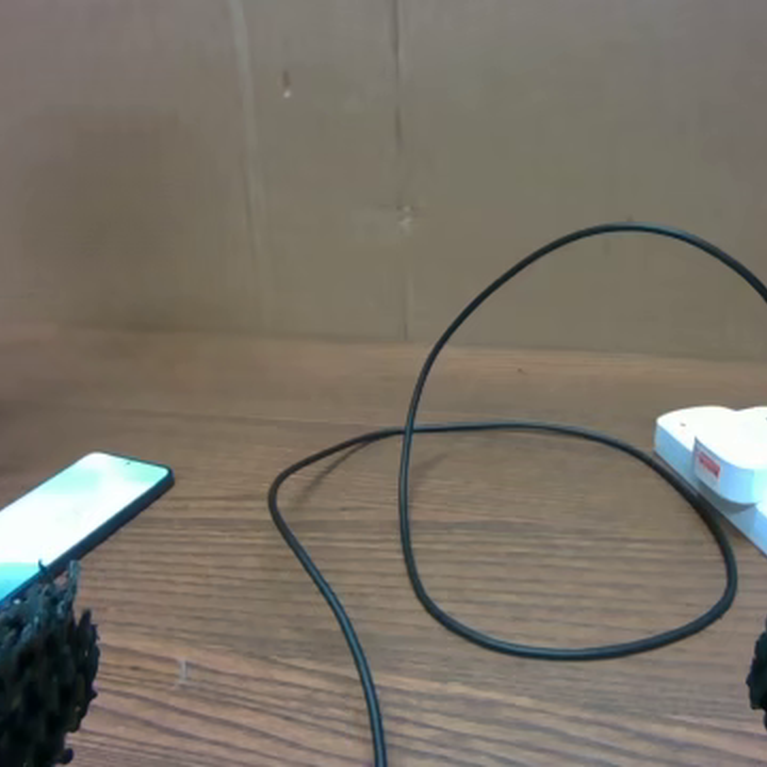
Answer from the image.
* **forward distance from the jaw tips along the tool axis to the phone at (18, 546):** 9.4 in
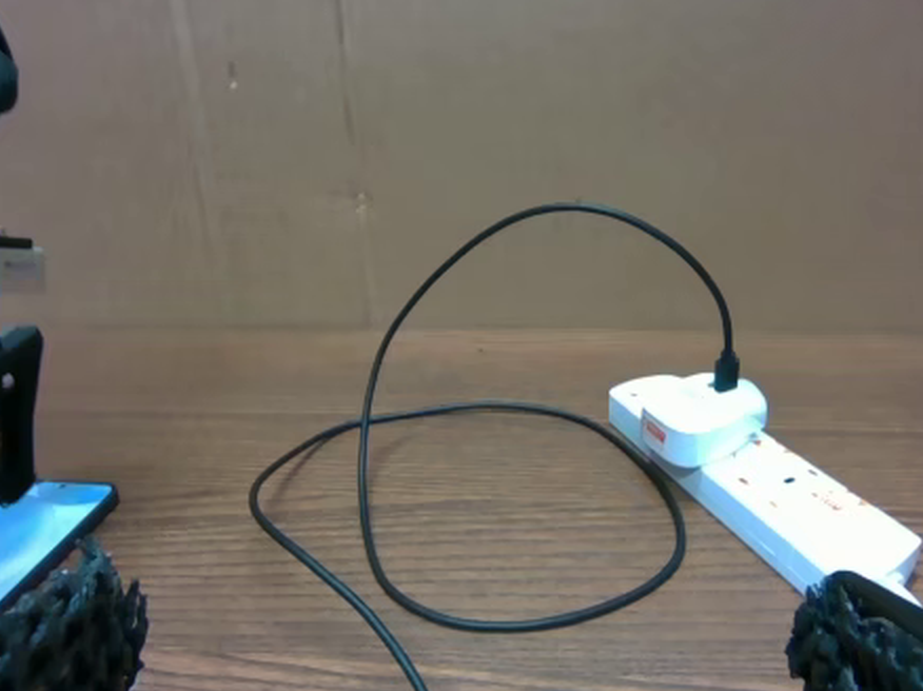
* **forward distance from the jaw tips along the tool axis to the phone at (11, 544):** 8.8 in
